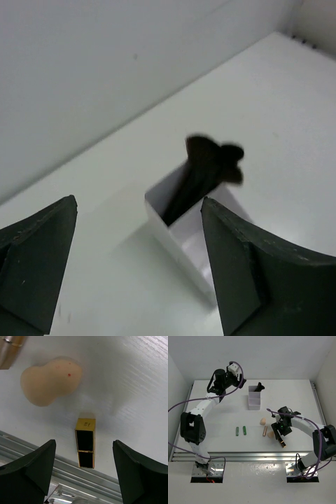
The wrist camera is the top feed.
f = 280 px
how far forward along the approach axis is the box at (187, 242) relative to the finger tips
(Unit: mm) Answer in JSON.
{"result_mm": 102}
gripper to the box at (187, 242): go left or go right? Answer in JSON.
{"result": "right"}
